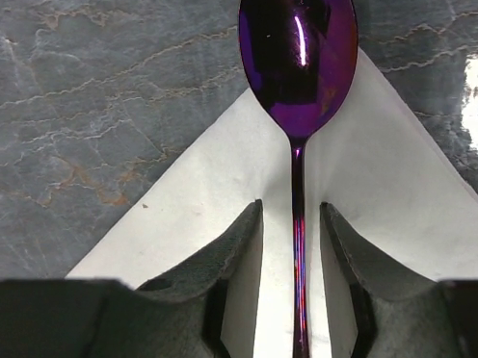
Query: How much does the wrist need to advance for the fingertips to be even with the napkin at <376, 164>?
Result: 0.7 centimeters.
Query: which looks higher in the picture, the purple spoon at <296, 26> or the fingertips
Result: The purple spoon at <296, 26>.
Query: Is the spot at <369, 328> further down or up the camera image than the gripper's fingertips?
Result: Down.
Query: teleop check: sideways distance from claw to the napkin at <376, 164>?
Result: Right by 3.1 centimeters.
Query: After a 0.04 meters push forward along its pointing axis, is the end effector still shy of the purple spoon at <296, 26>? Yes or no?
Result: No.
